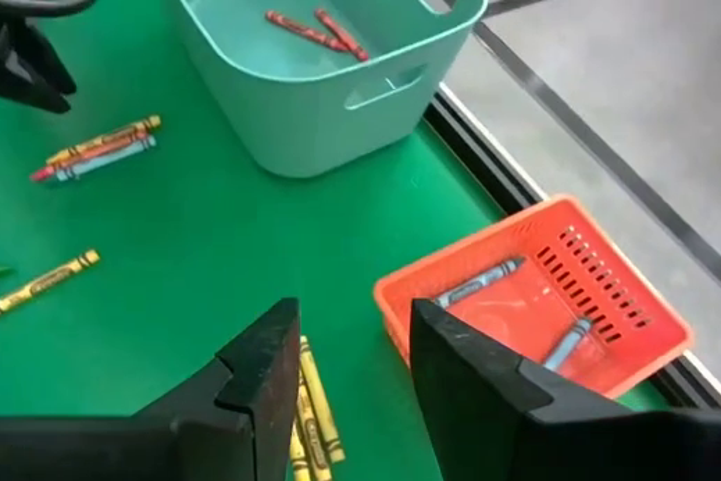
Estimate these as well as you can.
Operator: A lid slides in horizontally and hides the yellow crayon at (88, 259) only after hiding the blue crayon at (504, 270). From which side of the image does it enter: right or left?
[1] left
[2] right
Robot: [2] right
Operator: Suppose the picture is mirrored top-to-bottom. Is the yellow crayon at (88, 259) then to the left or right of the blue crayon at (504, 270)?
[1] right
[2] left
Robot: [2] left
